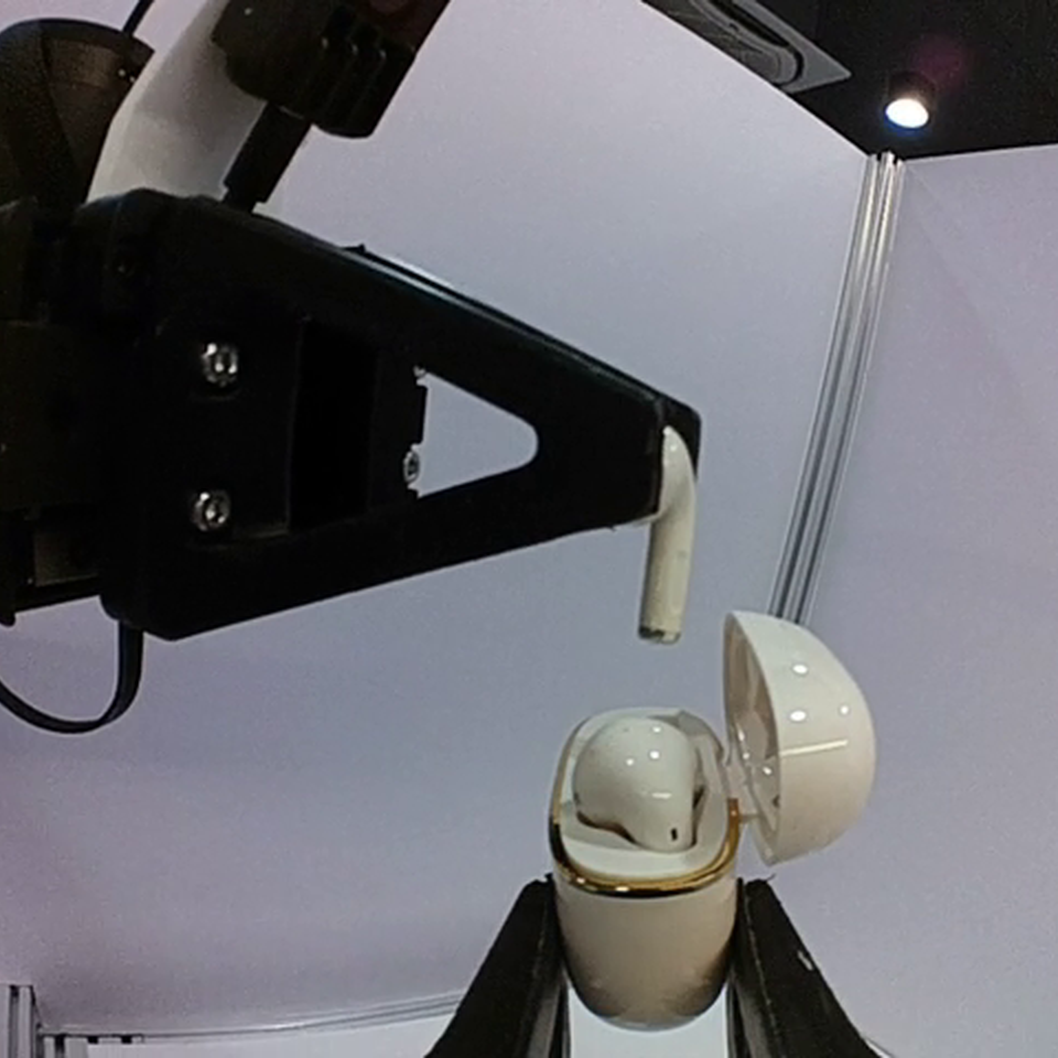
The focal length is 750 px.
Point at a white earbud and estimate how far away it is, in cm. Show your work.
Position in the image: (640, 781)
Edges: (574, 772), (696, 790)
Apparent size = √((696 − 574)² + (790 − 772)²) = 123 px
Physical size ≈ 1.4 cm
Depth = focal length × physical size ÷ apparent size = 750 × 1.4 ÷ 123 = 8.5 cm
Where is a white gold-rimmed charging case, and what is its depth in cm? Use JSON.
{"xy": [644, 915], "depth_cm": 7.3}
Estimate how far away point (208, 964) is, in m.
0.49
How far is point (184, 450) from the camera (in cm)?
9.1
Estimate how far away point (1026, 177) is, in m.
0.63
